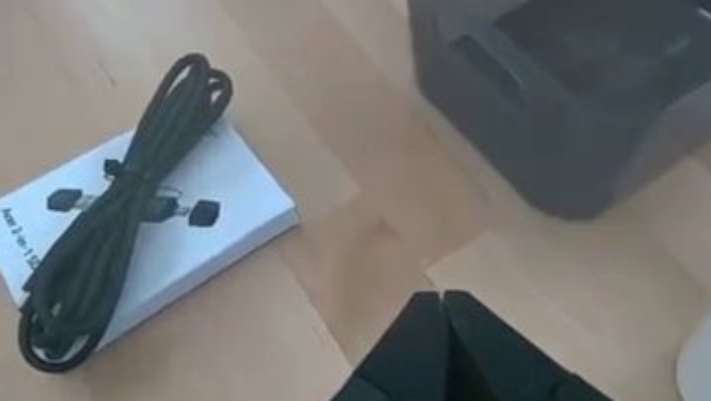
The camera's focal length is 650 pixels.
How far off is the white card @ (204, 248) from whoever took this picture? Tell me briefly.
I'd say 270 millimeters.
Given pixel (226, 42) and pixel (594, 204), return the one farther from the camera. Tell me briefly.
Pixel (226, 42), I'd say.
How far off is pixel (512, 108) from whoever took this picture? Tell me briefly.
Maybe 263 millimeters.
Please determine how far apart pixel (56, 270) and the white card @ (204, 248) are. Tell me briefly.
Estimated: 57 millimeters.
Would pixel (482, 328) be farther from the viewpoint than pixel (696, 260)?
no
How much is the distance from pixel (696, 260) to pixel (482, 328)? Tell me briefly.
I'd say 227 millimeters.
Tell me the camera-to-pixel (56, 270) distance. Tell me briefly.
240 millimeters from the camera.
